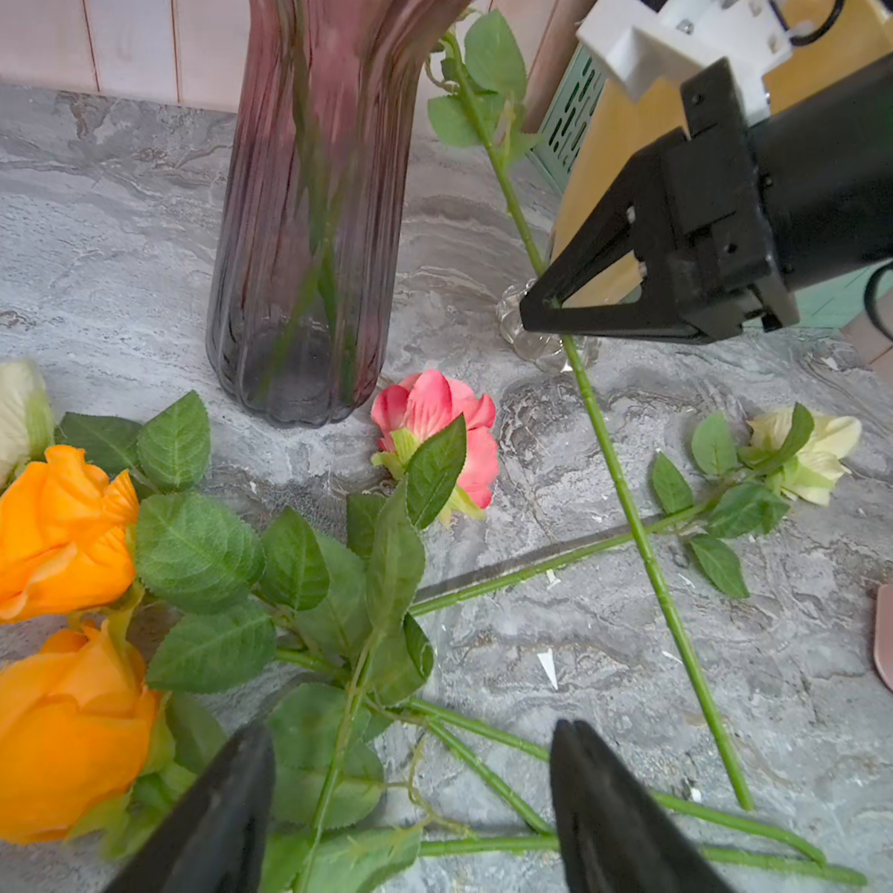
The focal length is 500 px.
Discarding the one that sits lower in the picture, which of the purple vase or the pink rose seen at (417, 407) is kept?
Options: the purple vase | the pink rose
the purple vase
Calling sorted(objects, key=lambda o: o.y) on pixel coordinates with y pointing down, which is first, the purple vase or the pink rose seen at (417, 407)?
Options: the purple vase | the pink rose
the purple vase
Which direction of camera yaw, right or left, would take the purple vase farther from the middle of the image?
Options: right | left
right
